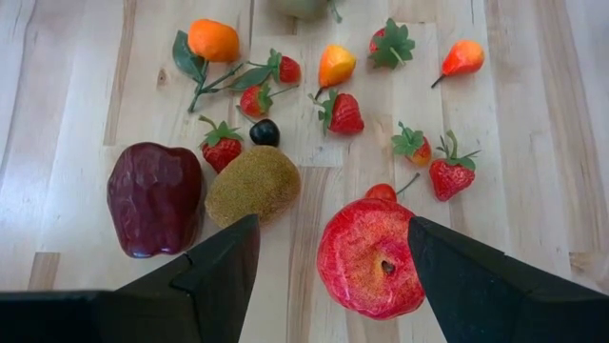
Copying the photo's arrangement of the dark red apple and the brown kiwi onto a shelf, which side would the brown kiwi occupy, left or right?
right
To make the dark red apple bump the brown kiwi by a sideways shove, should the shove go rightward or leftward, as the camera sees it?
rightward
